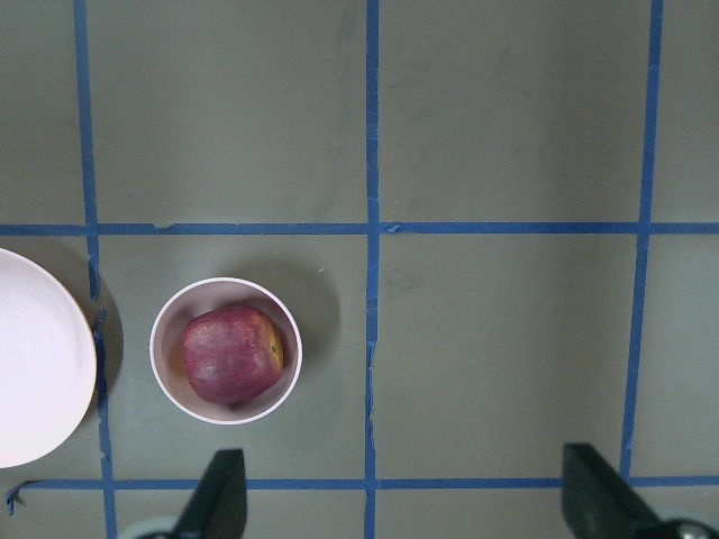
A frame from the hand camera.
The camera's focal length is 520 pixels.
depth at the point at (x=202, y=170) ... 44.1 cm
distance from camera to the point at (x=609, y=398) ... 47.0 cm
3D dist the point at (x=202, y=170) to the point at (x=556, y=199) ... 30.2 cm
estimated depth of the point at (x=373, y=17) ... 42.5 cm
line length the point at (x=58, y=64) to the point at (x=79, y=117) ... 4.5 cm
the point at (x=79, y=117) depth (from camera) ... 43.5 cm
